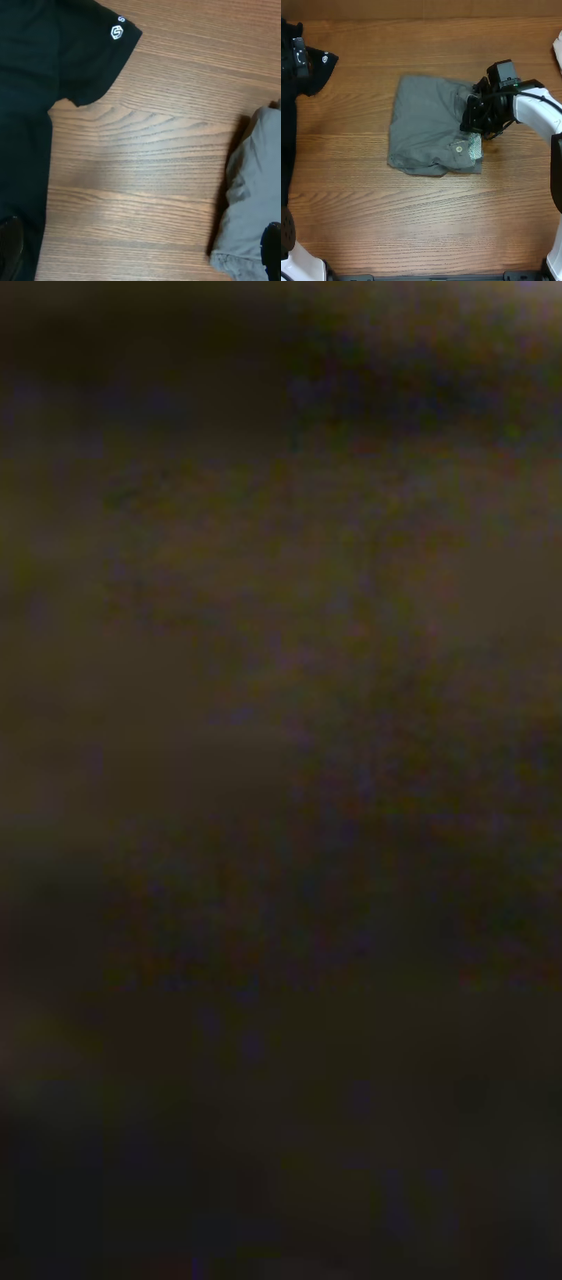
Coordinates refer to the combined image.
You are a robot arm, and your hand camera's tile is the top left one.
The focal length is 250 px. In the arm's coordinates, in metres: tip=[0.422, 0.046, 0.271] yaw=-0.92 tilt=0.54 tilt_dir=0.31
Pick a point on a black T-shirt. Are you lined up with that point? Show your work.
Black T-shirt: at (2, 117)
Where the gripper would land: (105, 173)
Error right in the picture: about -0.128 m
Error up in the picture: about 0.073 m
Picture right, in the arm's axes = (cos(yaw), sin(yaw)) = (cos(-0.92), sin(-0.92)) = (0.606, -0.796)
Picture up, in the arm's axes = (-sin(yaw), cos(yaw)) = (0.796, 0.606)
Move = error right * picture right + error up * picture up = -0.128 * (0.606, -0.796) + 0.073 * (0.796, 0.606) = (-0.019, 0.146) m
New position = tip + move = (0.422, 0.046) + (-0.019, 0.146) = (0.403, 0.192) m
Length of the move = sqrt((-0.019)^2 + 0.146^2) = 0.147 m
Lined up (within 0.02 m)? 0.147 >= 0.02, so no
